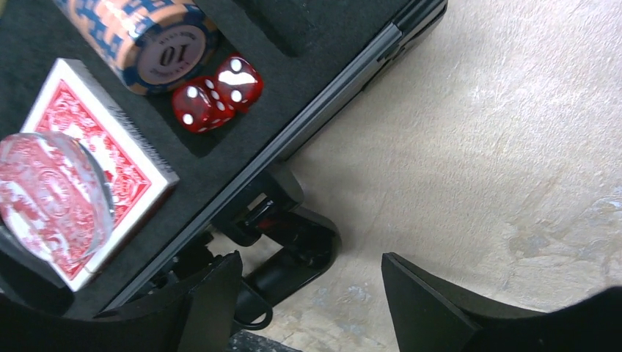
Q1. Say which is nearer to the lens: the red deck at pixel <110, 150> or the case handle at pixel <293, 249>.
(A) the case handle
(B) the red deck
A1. B

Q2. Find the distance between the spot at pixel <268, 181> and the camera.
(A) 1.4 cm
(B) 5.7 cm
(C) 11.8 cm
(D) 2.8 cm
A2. C

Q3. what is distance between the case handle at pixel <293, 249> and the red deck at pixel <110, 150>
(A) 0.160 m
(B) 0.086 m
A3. B

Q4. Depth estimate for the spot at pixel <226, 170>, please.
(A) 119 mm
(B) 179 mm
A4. A

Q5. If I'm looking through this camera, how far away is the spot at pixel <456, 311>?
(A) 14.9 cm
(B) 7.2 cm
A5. B

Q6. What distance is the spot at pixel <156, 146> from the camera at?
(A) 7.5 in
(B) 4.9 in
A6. B

